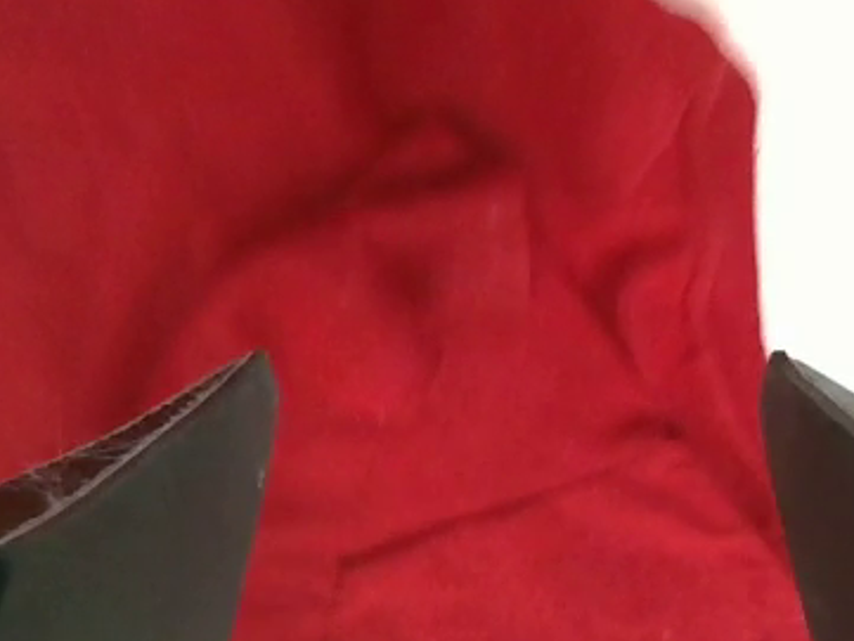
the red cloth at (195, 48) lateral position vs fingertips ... 75 mm to the left
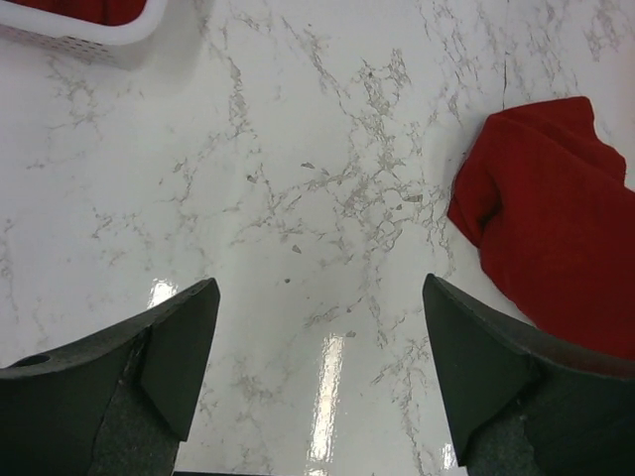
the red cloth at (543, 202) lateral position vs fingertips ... 226 mm to the right
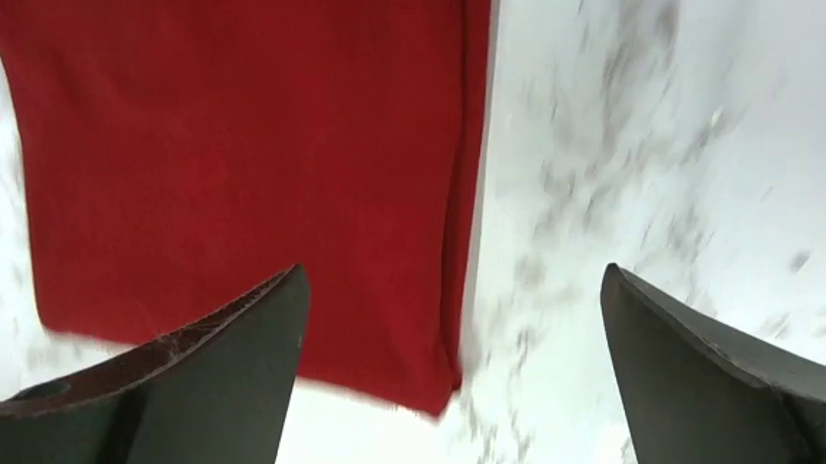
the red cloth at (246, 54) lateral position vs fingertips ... 82 mm to the left
